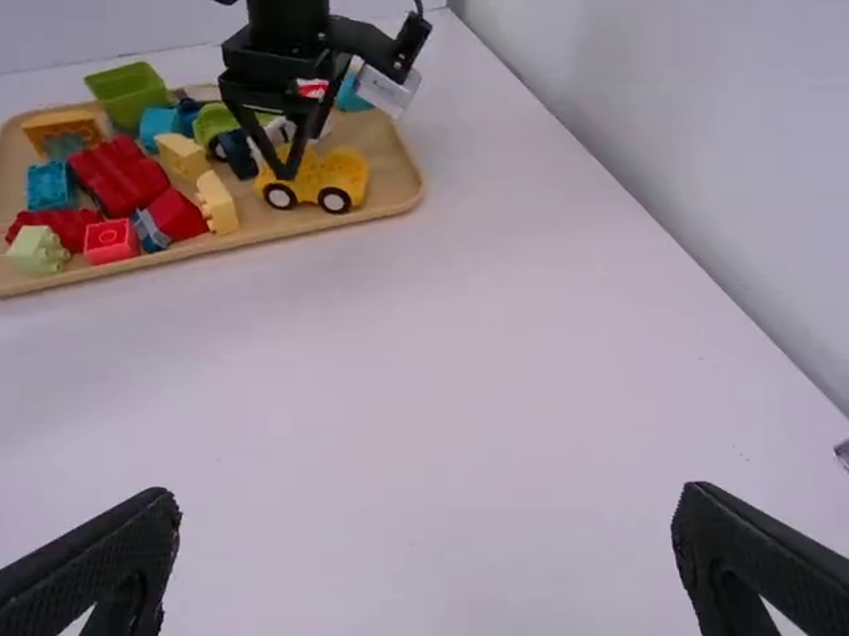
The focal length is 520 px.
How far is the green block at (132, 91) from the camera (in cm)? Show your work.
Actual size ~ 6.5 cm
Edges: (105, 109), (159, 74)
Size in pixels = sqrt((159 - 105)**2 + (109 - 74)**2) = 64 px
Distance from the camera = focal length * actual size / size in pixels = 520 * 6.5 / 64 = 52.8 cm
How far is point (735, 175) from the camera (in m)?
0.41
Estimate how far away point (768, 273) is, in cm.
40.2
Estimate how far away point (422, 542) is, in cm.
29.2
